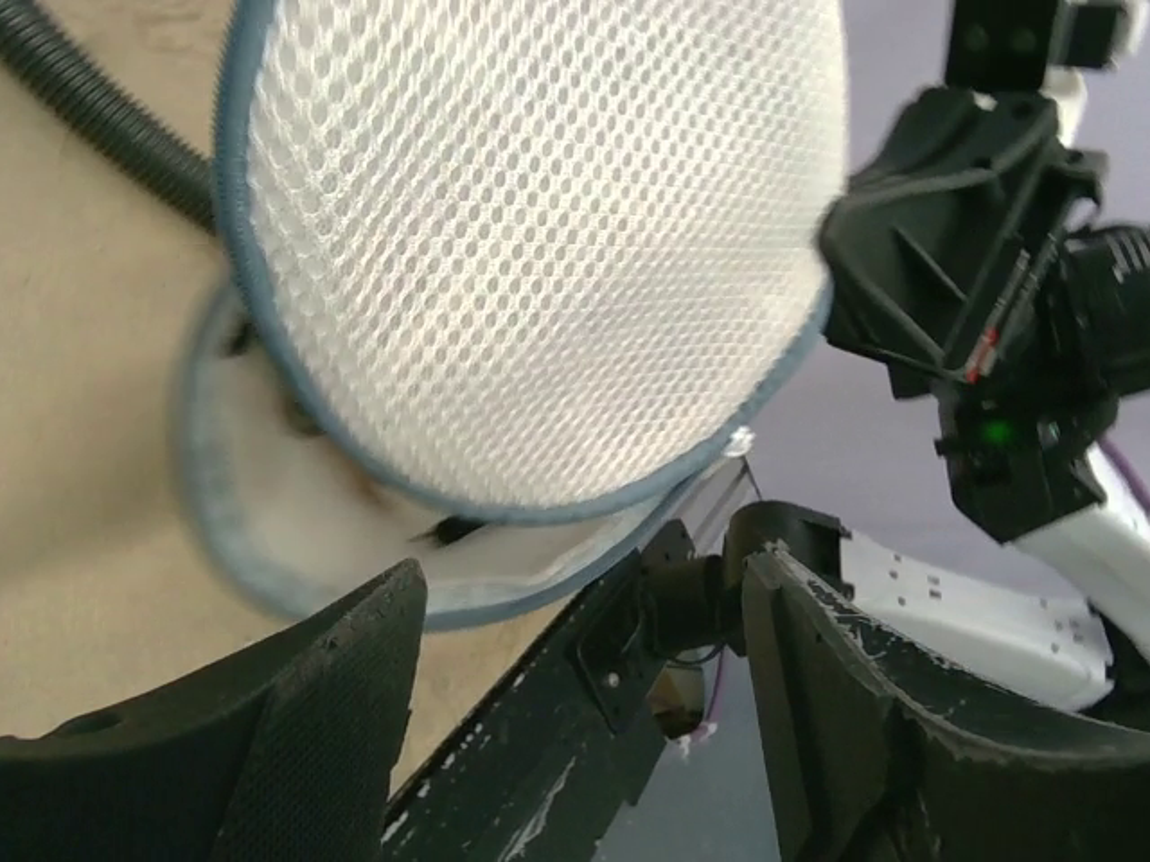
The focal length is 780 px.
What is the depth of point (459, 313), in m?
0.165
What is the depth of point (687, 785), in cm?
55.9
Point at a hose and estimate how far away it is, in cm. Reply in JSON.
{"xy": [56, 81], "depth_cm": 29.4}
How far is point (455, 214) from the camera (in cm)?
15.8
